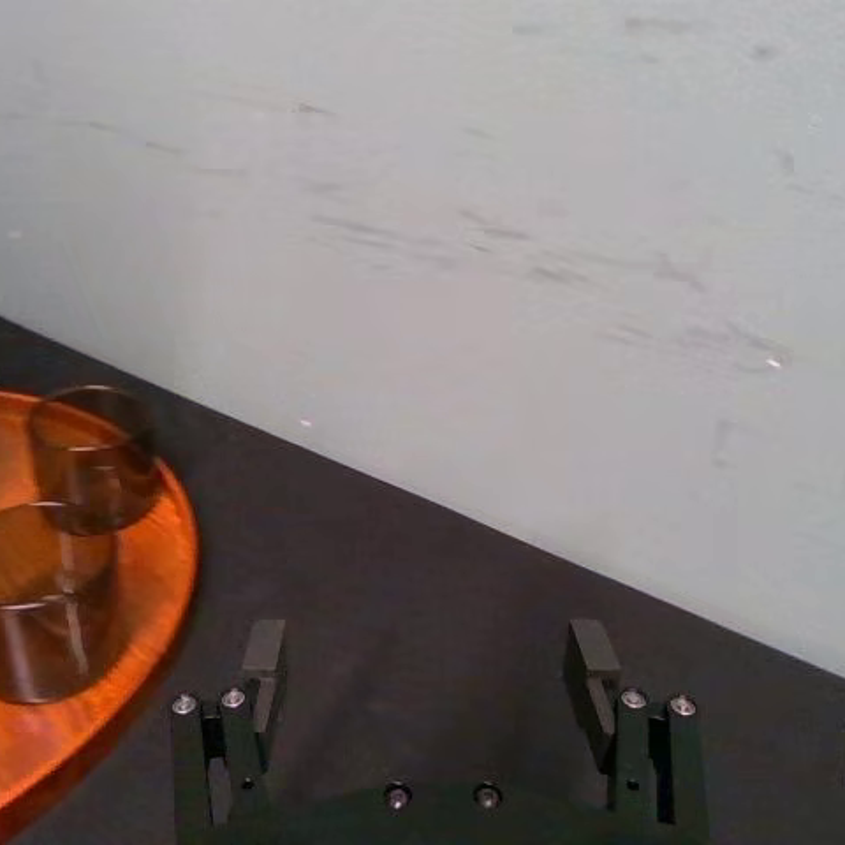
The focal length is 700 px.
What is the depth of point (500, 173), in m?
0.367
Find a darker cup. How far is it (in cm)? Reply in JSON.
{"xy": [88, 432], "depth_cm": 40.6}
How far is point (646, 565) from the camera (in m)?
0.421
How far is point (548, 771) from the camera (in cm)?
30.4
